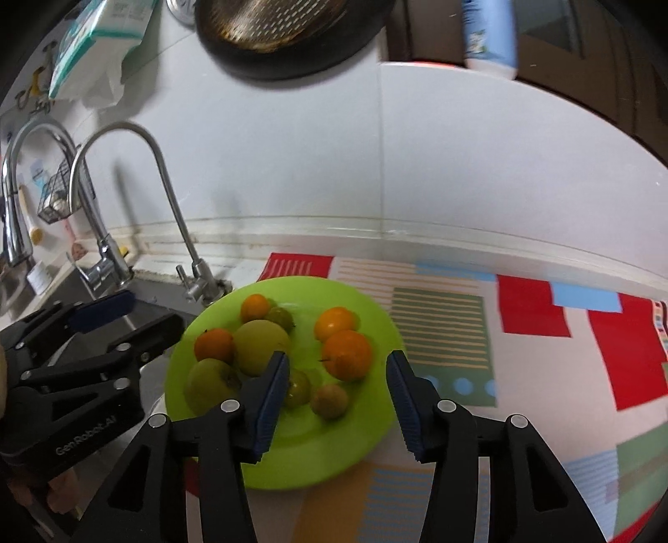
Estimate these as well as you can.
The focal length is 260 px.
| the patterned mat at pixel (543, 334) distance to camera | 213 millimetres |
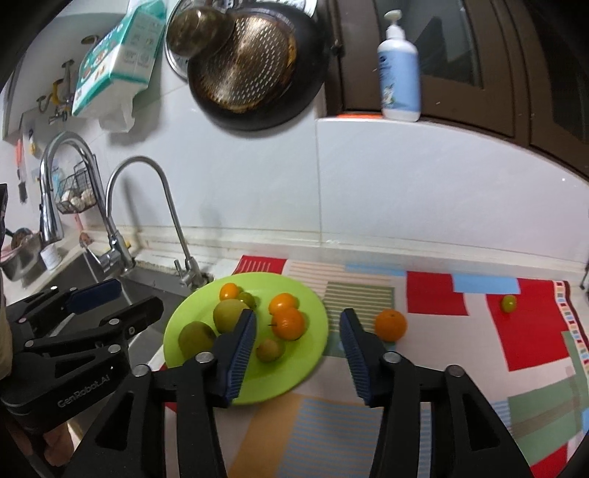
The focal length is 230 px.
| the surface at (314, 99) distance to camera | 268 millimetres |
